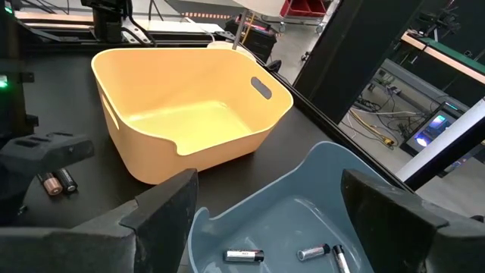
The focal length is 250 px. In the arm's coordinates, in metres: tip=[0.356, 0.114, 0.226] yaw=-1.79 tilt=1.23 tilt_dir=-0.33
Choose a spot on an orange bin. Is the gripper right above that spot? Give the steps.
Orange bin: at (189, 114)
Going straight down, the gripper lands: below the image
Error right in the image ≈ -0.056 m
Error up in the image ≈ 0.338 m
Image right, in the arm's axes = (cos(yaw), sin(yaw)) = (cos(-1.79), sin(-1.79)) = (-0.217, -0.976)
Image up, in the arm's axes = (-sin(yaw), cos(yaw)) = (0.976, -0.217)
Move = error right × image right + error up × image up = -0.056 × (-0.217, -0.976) + 0.338 × (0.976, -0.217) = (0.342, -0.019) m
Target = tip + move = (0.356, 0.114) + (0.342, -0.019) = (0.698, 0.095) m
Distance to move = √(0.342² + (-0.019)²) = 0.343 m
Lined up (within 0.02 m)? 0.343 ≥ 0.02, so no
